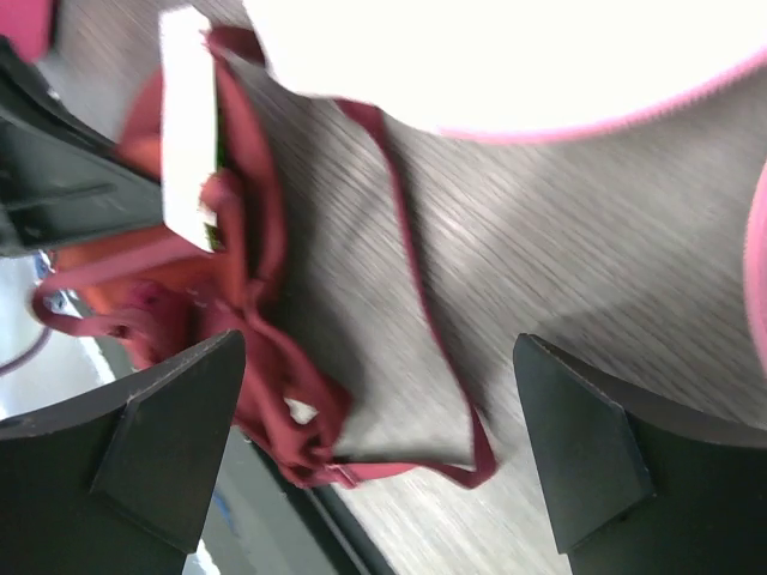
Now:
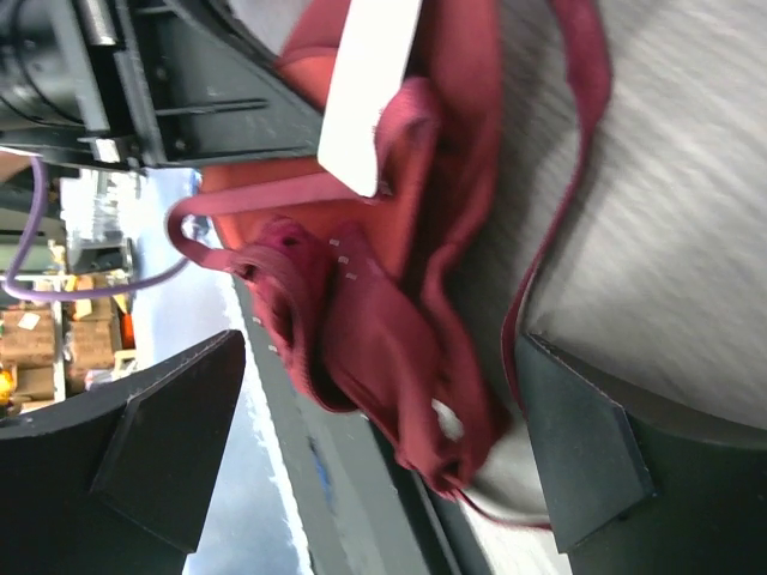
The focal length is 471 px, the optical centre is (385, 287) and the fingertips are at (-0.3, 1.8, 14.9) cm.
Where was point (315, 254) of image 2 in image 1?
[174, 306]
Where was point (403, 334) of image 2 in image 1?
[251, 353]
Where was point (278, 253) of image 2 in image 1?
[144, 311]
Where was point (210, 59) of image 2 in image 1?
[53, 157]
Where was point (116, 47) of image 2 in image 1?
out of view
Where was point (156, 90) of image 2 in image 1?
[3, 189]
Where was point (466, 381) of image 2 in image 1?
[306, 376]
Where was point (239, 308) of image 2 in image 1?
[111, 371]
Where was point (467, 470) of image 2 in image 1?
[328, 440]
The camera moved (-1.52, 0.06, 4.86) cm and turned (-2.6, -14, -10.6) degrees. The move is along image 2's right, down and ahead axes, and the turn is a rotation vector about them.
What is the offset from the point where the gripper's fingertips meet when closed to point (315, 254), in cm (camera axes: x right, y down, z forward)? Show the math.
Match in image 1: (174, 306)
Lens distortion: too large to triangulate
Depth ≈ 16.3 cm
Right of the camera = (x - centre x) * depth / focal length = (315 - 385) * 16.3 / 471 = -2.4 cm
Down from the camera = (y - centre y) * depth / focal length = (254 - 287) * 16.3 / 471 = -1.1 cm
Offset = (right, down, depth) - fingertips = (-2.4, -1.1, 16.3) - (-0.3, 1.8, 14.9) = (-2.1, -2.9, 1.4) cm
Between the fingers? no
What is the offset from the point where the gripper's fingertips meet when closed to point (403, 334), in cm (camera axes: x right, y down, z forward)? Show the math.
Match in image 1: (251, 353)
Lens distortion: small
Corrected for the turn = (251, 353) rotated by (2.6, 14, 10.6) degrees = (362, 315)
Disparity in x = 362 - 403 = -41 px
Pixels from centre = 362 - 385 = -23 px
Depth = (focal length * move right - pixels from centre * move ahead) / disparity = (471 * (-1.52) - (-23) * 4.86) / (-41) = (-715.92 - (-111.78)) / (-41) = -604.14 / (-41) = 14.7 cm
Right of the camera = (x - centre x) * depth / focal length = (403 - 385) * 14.7 / 471 = 0.6 cm
Down from the camera = (y - centre y) * depth / focal length = (334 - 287) * 14.7 / 471 = 1.5 cm
Offset = (right, down, depth) - fingertips = (0.6, 1.5, 14.7) - (-0.3, 1.8, 14.9) = (0.9, -0.3, -0.2) cm
Between the fingers? yes
